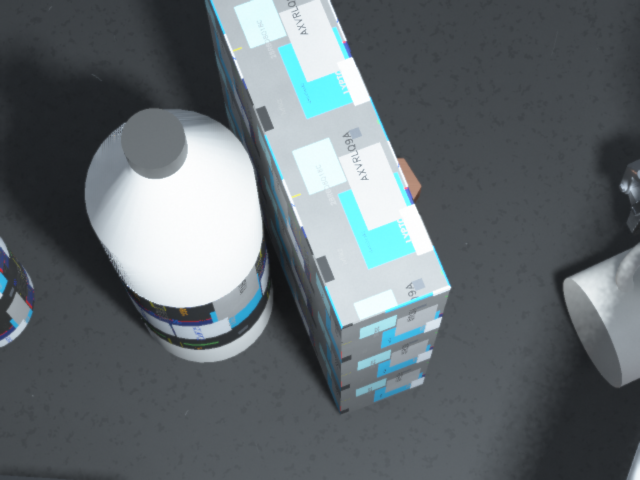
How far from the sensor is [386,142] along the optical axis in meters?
0.78

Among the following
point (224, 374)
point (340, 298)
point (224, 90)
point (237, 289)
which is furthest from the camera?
point (224, 374)

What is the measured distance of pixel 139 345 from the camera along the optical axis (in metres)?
1.02

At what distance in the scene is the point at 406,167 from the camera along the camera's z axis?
1.03 metres

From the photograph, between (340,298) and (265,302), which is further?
(265,302)

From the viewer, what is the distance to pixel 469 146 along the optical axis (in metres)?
1.05

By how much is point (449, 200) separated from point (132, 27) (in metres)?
0.25

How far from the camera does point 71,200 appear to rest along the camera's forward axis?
104.6cm

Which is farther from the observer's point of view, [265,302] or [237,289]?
[265,302]

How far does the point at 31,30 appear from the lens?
1.08m

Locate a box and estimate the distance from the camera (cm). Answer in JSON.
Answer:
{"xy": [331, 195], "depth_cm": 77.2}

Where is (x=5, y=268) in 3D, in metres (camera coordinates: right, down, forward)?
(-0.188, 0.017, 0.933)

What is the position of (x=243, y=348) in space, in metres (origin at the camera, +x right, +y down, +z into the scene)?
(-0.050, 0.070, 1.011)

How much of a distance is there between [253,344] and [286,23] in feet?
0.94

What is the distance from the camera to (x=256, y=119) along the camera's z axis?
2.604ft

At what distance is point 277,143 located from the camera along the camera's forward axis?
0.78 metres

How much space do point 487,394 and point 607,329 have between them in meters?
0.12

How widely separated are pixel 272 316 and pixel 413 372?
0.12m
